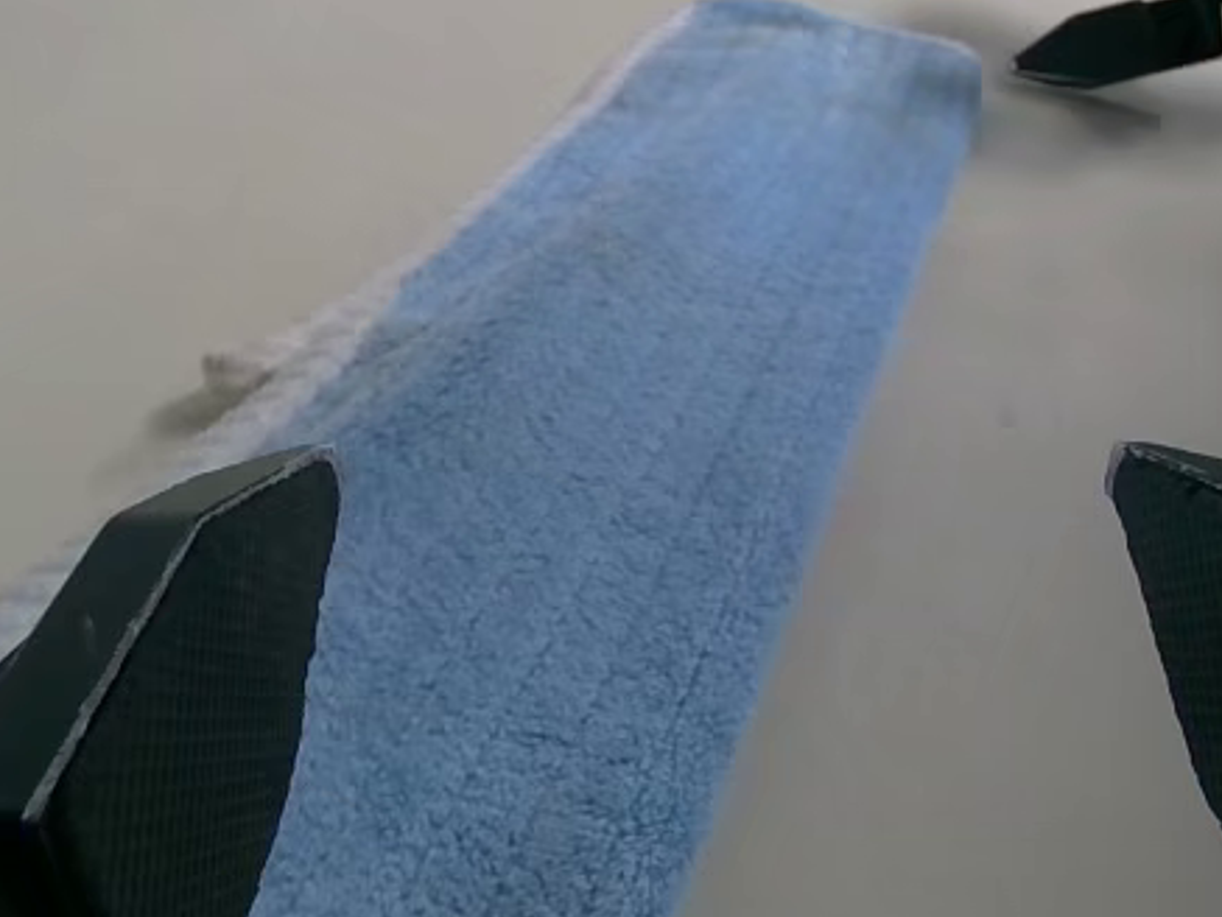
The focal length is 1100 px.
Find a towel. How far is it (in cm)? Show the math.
Position in the image: (588, 409)
Edges: (233, 413), (782, 622)
Size in pixels = sqrt((782 - 233)^2 + (622 - 413)^2) = 587 px
True size ≈ 10.7 cm
Distance = focal length * true size / size in pixels = 1100 * 10.7 / 587 = 20.1 cm
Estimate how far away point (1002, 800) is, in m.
0.167
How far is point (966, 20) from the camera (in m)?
0.434
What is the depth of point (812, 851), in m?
0.157
